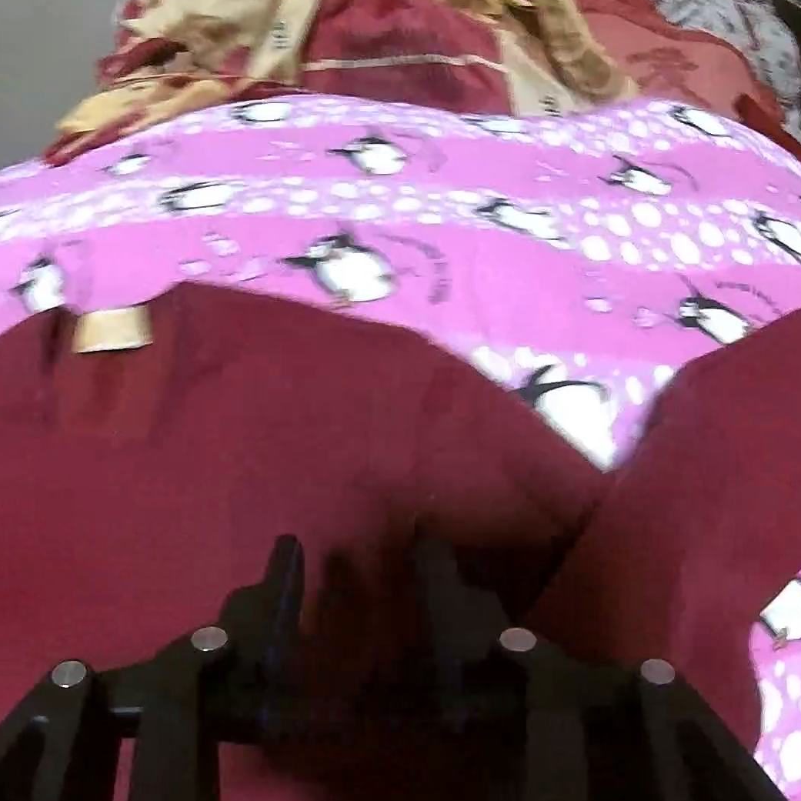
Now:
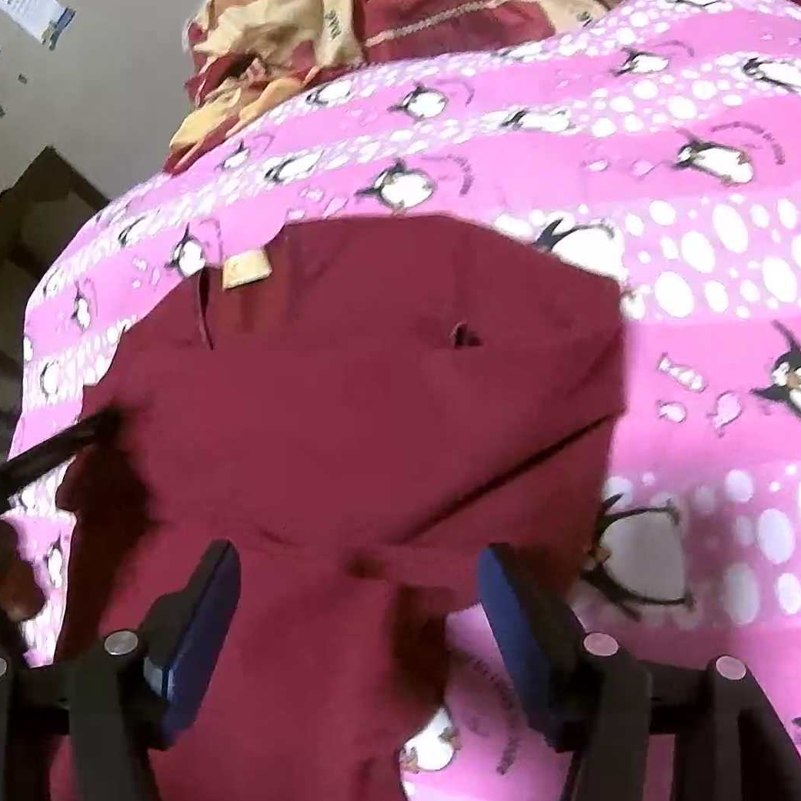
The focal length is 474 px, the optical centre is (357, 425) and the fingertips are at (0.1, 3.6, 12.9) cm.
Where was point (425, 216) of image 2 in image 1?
[384, 325]
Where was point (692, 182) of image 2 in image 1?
[699, 349]
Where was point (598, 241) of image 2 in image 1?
[588, 401]
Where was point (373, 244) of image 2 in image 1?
[305, 346]
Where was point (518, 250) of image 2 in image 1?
[497, 397]
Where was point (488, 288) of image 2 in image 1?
[466, 453]
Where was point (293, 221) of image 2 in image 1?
[191, 277]
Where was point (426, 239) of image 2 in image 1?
[385, 360]
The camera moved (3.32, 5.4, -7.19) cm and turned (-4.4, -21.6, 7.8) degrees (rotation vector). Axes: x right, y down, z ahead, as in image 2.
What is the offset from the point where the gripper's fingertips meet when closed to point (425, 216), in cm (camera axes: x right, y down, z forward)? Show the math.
In image 1: (384, 325)
Lens distortion: noticeable, but triangulation still works here
Corrected for the turn = (384, 325) rotated by (4.4, 21.6, -7.8) degrees = (560, 258)
Disparity in x = 560 - 425 = 135 px
Pixels from centre = 560 - 357 = 203 px
Depth = (focal length * move right - pixels from centre * move ahead) / disparity = (474 * 3.32 - 203 * (-7.19)) / 135 = (1573.68 - (-1459.57)) / 135 = 3033.25 / 135 = 22.5 cm
Right of the camera: about 3.4 cm
Down from the camera: about -10.7 cm
From the fingertips = (right, down, depth) - fingertips = (3.4, -10.7, 22.5) - (0.1, 3.6, 12.9) = (3.3, -14.3, 9.6) cm
Would closing now pinch that exact spot? no
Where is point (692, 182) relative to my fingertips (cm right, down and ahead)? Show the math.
In image 1: (699, 349)
Lens distortion: noticeable, but triangulation still works here
Corrected for the turn = (699, 349) rotated by (4.4, 21.6, -7.8) degrees = (1087, 175)
Disparity in x = 1087 - 692 = 395 px
Pixels from centre = 1087 - 357 = 730 px
Depth = (focal length * move right - pixels from centre * move ahead) / disparity = (474 * 3.32 - 730 * (-7.19)) / 395 = (1573.68 - (-5248.7)) / 395 = 6822.38 / 395 = 17.3 cm
Right of the camera: about 17.1 cm
Down from the camera: about -12.4 cm
From the fingertips = (right, down, depth) - fingertips = (17.1, -12.4, 17.3) - (0.1, 3.6, 12.9) = (17.0, -16.0, 4.4) cm
Would closing now pinch that exact spot? no
